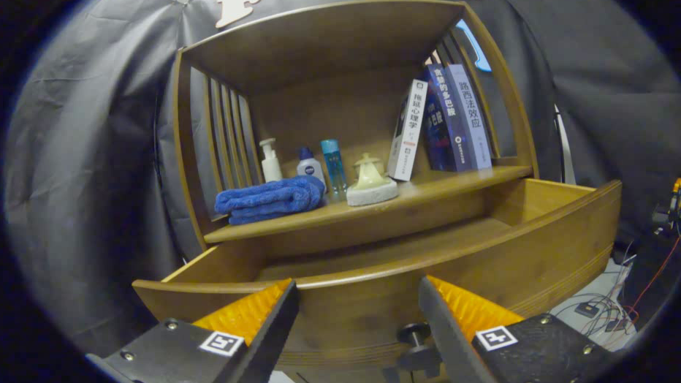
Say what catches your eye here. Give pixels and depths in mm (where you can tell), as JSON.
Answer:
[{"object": "countertop", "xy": [368, 208], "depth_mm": 307}, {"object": "knob", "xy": [413, 335]}]

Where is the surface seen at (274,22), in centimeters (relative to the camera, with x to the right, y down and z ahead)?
(-12.5, -34.2, 30.8)

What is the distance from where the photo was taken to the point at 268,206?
1.194 feet

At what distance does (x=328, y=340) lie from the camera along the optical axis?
14.8 centimetres

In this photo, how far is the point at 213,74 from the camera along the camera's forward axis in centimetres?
43.2

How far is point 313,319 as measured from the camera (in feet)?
0.484

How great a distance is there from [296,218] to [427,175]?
1.003 ft

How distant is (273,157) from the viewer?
1.906ft

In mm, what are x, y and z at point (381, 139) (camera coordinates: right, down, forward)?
(112, -168, 649)

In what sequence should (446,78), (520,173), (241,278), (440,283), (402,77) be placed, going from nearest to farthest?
1. (440,283)
2. (520,173)
3. (241,278)
4. (446,78)
5. (402,77)

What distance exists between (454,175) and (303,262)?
0.342 meters

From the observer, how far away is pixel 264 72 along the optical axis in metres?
0.506

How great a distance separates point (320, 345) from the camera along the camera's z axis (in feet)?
0.489

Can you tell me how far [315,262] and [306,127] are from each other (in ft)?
1.367

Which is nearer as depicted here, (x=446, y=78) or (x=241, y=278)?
(x=241, y=278)

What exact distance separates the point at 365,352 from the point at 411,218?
353mm

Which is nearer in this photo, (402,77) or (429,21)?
(429,21)

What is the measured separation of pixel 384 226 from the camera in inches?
18.51
